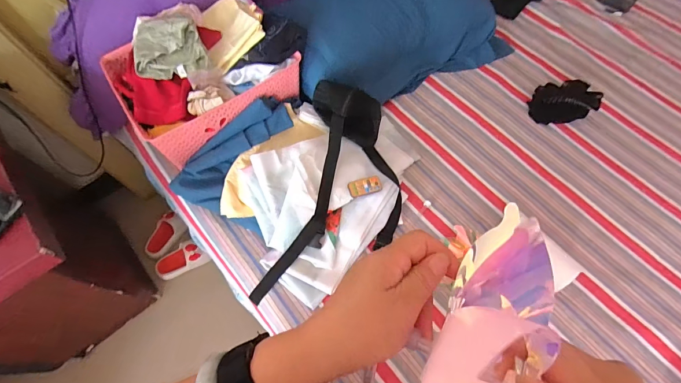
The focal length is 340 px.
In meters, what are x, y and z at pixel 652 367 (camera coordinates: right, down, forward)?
(0.656, 0.371, 0.718)

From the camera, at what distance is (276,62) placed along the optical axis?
0.814 m

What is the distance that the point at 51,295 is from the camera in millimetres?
792

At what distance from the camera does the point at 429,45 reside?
3.358ft

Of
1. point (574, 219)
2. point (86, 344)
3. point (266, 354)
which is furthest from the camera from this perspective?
point (86, 344)

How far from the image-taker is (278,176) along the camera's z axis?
0.799 m

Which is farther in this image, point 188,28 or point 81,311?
point 81,311

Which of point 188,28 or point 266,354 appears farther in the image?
point 188,28

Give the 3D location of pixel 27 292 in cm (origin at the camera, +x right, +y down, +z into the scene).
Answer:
(-66.7, 21.6, 72.5)

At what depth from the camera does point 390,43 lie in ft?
3.216

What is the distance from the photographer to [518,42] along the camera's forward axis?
3.694ft

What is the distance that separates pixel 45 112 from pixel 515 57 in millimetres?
1400

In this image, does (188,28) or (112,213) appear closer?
(188,28)

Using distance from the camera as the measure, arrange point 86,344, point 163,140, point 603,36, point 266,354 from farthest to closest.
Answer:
point 603,36, point 86,344, point 163,140, point 266,354

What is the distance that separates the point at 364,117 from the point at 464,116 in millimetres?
318

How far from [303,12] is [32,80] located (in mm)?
703

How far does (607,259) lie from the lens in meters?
0.822

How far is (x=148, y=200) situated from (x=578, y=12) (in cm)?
166.1

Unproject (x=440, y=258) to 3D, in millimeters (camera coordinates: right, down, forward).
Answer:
(73, 49, 248)

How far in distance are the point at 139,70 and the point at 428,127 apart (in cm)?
74.0

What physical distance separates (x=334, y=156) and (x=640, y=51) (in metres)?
1.065

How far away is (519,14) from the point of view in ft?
3.843

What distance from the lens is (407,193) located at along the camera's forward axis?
884 mm
